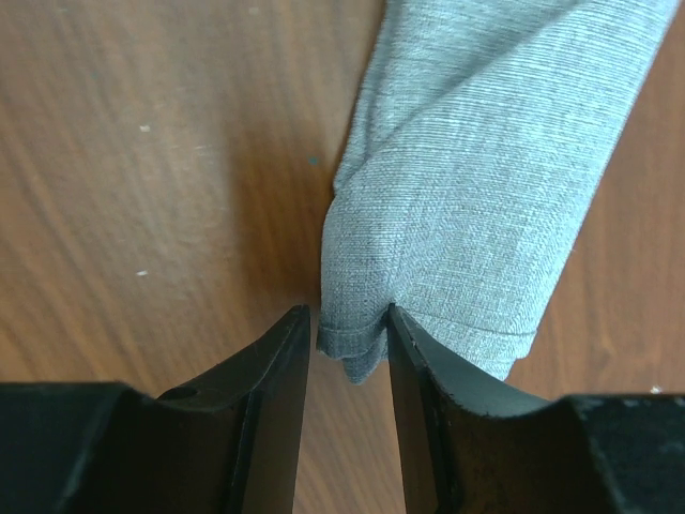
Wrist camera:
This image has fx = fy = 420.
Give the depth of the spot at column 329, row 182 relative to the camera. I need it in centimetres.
approx. 14.6 cm

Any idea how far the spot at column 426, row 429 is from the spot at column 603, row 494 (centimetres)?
approx. 4.3 cm

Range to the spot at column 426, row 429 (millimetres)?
approx. 70 mm

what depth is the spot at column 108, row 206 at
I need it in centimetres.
approx. 13.6 cm

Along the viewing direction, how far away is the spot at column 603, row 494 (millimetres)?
approx. 29 mm

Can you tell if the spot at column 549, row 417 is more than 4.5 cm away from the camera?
no

